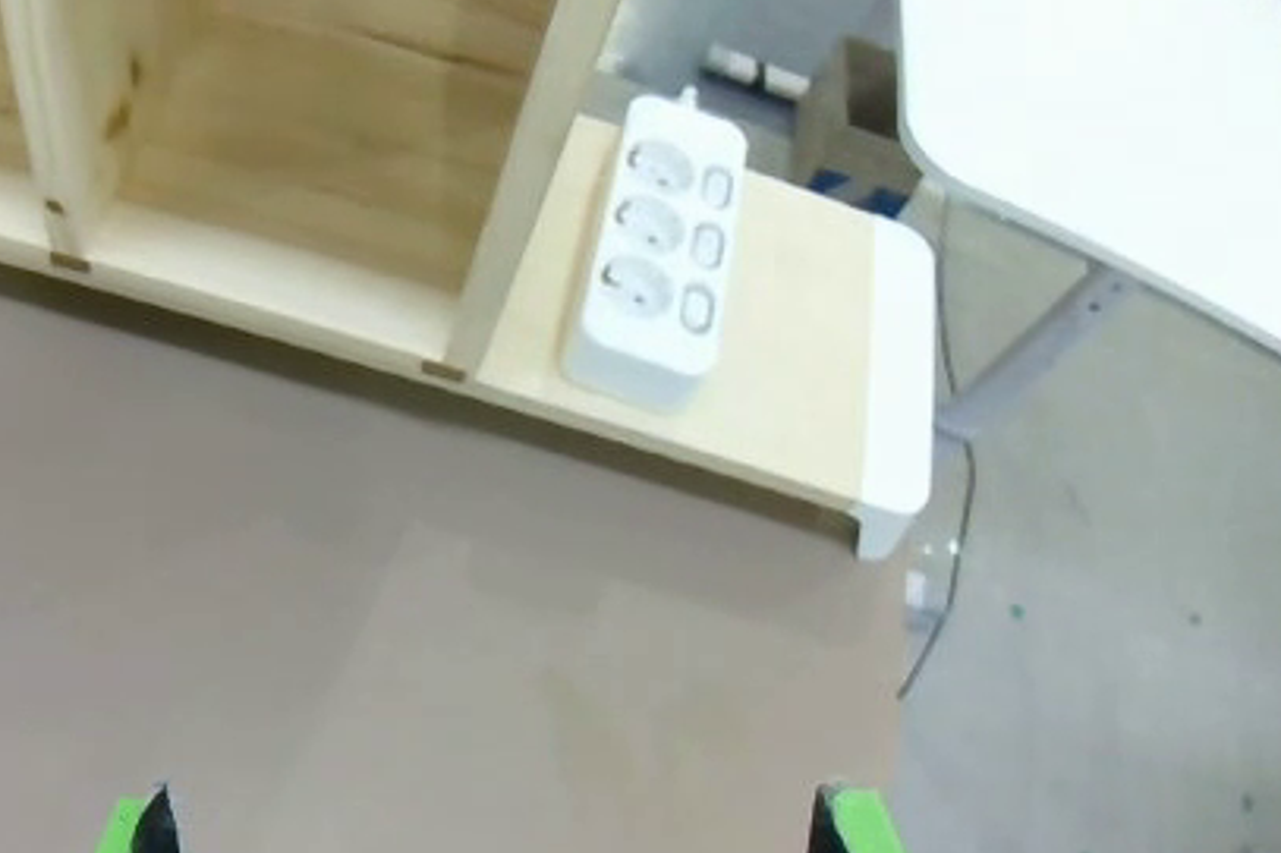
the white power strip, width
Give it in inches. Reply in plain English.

Approximately 2.7 inches.

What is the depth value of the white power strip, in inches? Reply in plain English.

The white power strip sits about 21.1 inches away.

